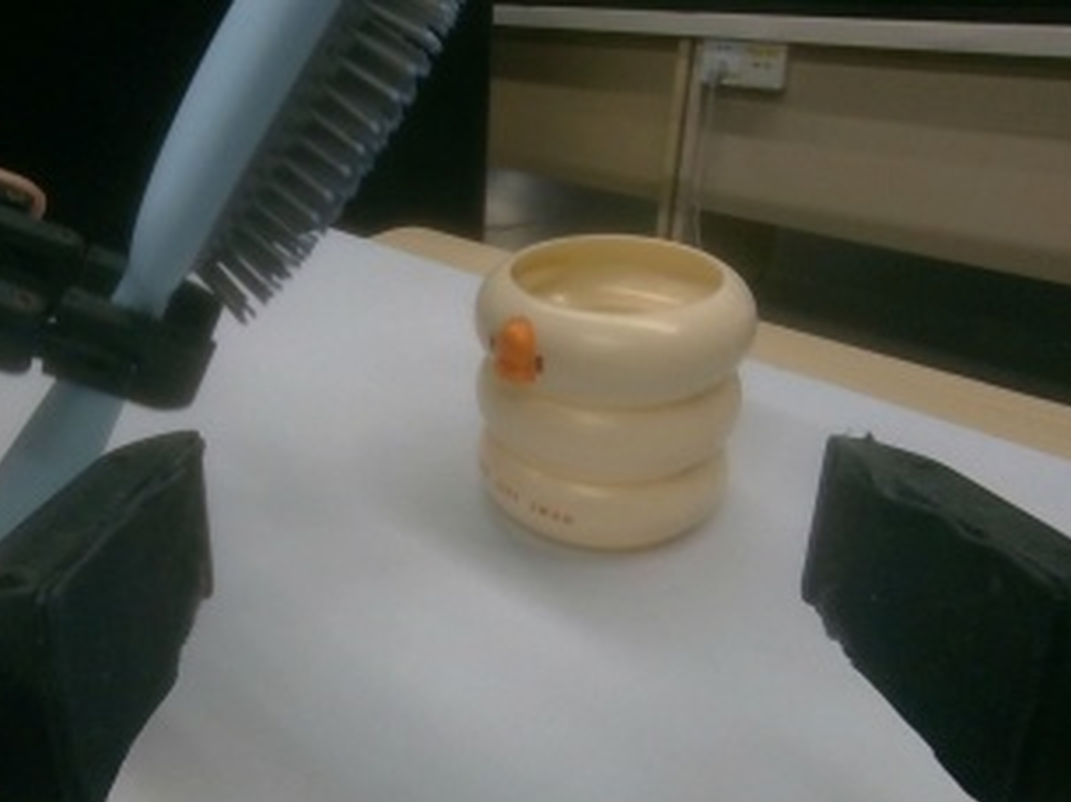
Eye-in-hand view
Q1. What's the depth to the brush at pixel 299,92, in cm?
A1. 16.5 centimeters

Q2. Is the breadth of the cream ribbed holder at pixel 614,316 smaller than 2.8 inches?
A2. no

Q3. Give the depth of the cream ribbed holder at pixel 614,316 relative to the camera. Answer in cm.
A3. 25.1 centimeters

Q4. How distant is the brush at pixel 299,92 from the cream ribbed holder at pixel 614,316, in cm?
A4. 12.9 centimeters

